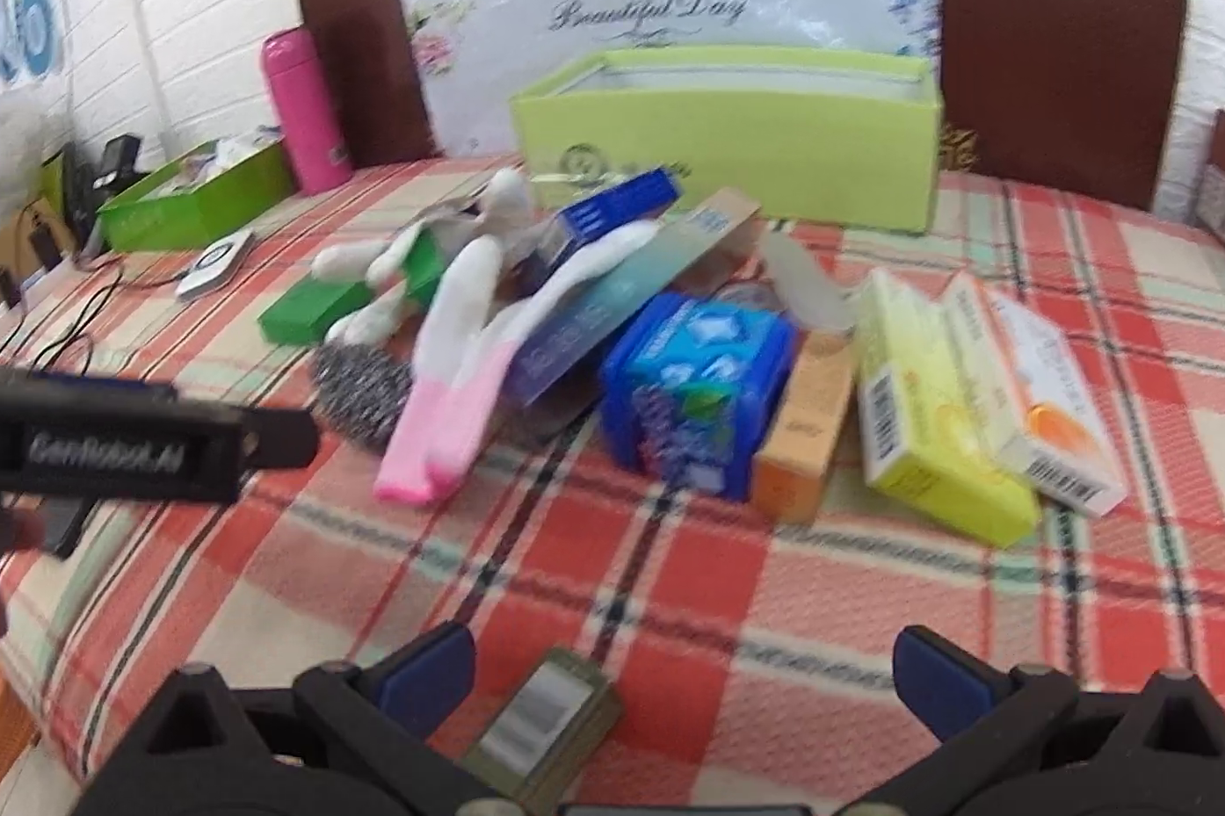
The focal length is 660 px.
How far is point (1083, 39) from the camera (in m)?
0.356
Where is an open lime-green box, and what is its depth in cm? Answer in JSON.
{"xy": [724, 134], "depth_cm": 36.8}
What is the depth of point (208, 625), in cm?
21.3
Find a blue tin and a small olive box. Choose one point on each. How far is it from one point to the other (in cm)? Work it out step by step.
Blue tin: pixel (698, 389), depth ≈ 21.3 cm
Small olive box: pixel (544, 727), depth ≈ 16.1 cm
Offset in the image plane ≈ 10.3 cm
Depth offset = 21.3 - 16.1 = 5.2 cm
Total distance = sqrt(offset in the image plane^2 + depth offset^2) = sqrt(10.3^2 + 5.2^2) = 11.5 cm
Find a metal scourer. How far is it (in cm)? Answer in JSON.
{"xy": [359, 389], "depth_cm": 26.4}
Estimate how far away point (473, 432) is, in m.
0.210
